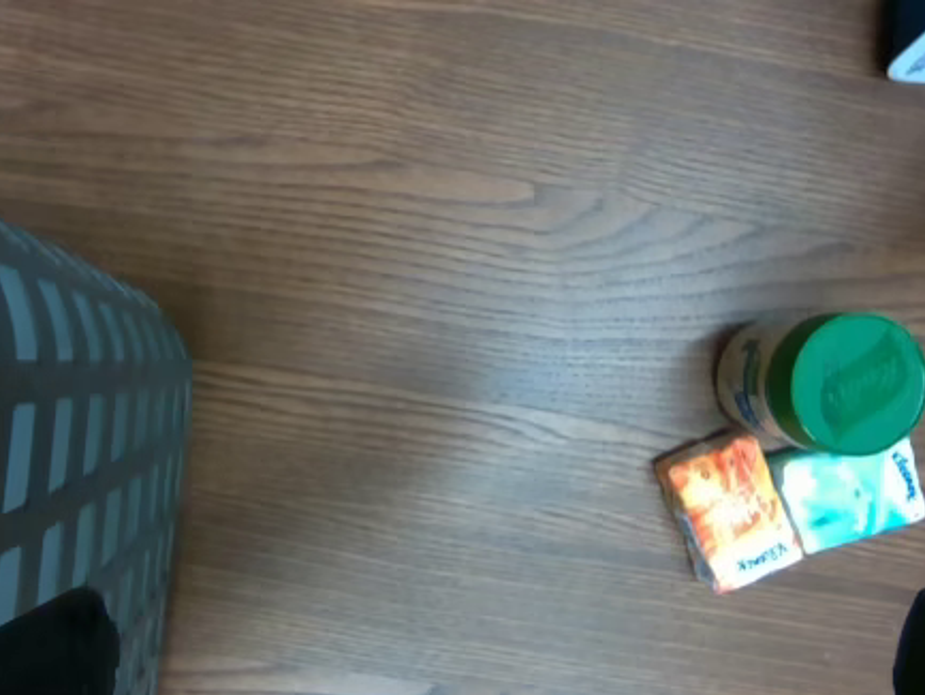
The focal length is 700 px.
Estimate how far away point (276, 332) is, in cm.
37.7
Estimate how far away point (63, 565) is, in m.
0.202
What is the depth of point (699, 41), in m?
0.382
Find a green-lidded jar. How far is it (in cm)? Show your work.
Location: (823, 375)
Opposite edges: (822, 315), (822, 450)
Span in pixels = 450 − 315 = 135 px
Actual span ≈ 6.0 cm
Distance = focal length × actual span ÷ span in pixels = 700 × 6.0 ÷ 135 = 31.1 cm
